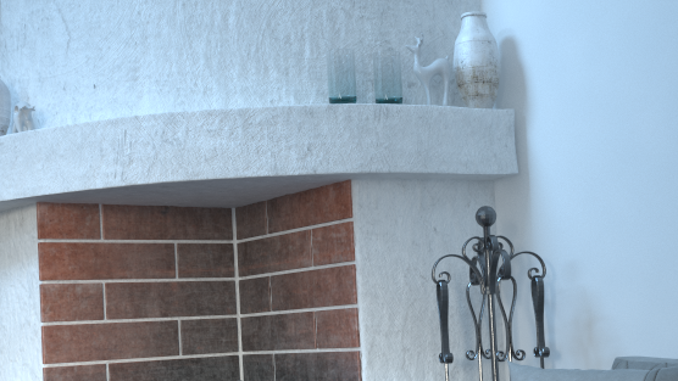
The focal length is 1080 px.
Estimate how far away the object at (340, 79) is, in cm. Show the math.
Edge pixels: (340, 49), (342, 103)
Real span ≈ 17.5 cm
Span in pixels = √((342 - 340)² + (103 - 49)²) = 54 px
Distance = focal length · real span / span in pixels = 1080 · 17.5 / 54 = 350.0 cm
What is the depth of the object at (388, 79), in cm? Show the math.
Edge pixels: (388, 50), (390, 103)
Real span ≈ 17.8 cm
Span in pixels = √((390 - 388)² + (103 - 50)²) = 53 px
Distance = focal length · real span / span in pixels = 1080 · 17.8 / 53 = 362.7 cm
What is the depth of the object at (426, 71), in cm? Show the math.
Edge pixels: (418, 37), (446, 105)
Real span ≈ 24.9 cm
Span in pixels = √((446 - 418)² + (105 - 37)²) = 74 px
Distance = focal length · real span / span in pixels = 1080 · 24.9 / 74 = 363.4 cm
